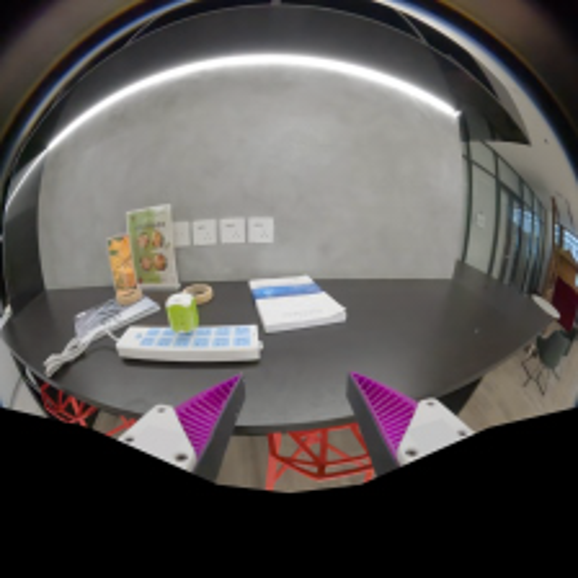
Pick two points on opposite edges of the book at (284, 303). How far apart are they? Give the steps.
Actual size ≈ 21.9 cm
Endpoints: (255, 306), (332, 300)
Apparent size = √((332 − 255)² + (306 − 300)²) = 77 px
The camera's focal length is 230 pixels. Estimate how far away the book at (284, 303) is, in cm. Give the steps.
Distance from the camera = focal length × actual size / apparent size = 230 × 21.9 / 77 = 65.4 cm
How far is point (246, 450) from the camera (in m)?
1.054
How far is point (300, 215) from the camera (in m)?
0.773
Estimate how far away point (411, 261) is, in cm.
88.9
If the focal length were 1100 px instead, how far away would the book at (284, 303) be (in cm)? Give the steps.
Distance from the camera = focal length × actual size / apparent size = 1100 × 21.9 / 77 = 312.9 cm
